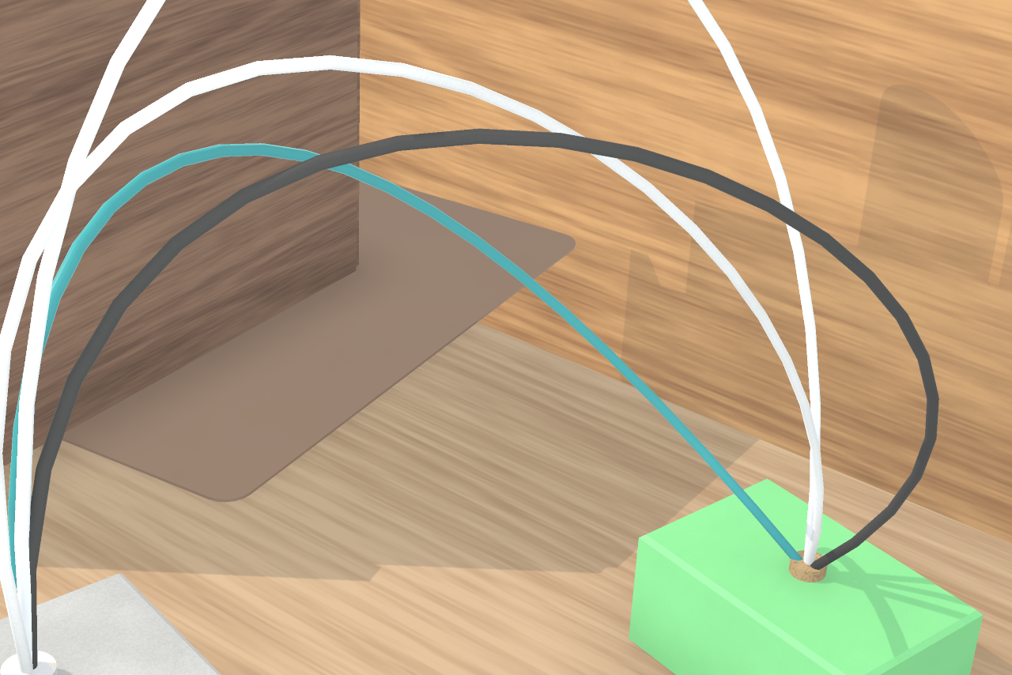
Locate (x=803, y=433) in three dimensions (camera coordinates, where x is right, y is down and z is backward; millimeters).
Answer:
(221, 71, -1322)

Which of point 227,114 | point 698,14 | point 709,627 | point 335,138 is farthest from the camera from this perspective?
point 335,138

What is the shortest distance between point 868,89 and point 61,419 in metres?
0.837

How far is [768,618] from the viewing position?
0.679 meters

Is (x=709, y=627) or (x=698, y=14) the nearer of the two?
(x=698, y=14)

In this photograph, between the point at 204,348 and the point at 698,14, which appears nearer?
the point at 698,14

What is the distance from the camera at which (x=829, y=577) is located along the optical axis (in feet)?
2.308

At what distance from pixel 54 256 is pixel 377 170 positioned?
1070mm

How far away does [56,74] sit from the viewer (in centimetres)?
79.2

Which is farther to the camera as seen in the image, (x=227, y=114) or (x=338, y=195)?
(x=338, y=195)

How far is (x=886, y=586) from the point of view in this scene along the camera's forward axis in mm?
700

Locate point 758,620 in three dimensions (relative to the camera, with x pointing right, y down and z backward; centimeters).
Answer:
(9.7, 10.8, -68.0)

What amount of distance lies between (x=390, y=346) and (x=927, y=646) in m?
0.381

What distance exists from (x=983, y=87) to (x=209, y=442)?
0.561 meters

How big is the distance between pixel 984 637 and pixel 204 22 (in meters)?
0.461

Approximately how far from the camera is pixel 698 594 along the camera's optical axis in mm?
704

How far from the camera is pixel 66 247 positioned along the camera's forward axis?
831 mm

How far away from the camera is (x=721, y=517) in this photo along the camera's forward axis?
73.7cm

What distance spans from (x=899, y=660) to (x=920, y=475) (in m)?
0.083

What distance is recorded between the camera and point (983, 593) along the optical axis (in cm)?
79.2

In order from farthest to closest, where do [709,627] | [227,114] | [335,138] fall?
[335,138]
[227,114]
[709,627]

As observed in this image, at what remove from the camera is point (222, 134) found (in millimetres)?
899

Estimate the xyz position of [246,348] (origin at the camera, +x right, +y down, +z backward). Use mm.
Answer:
(-139, 6, -950)
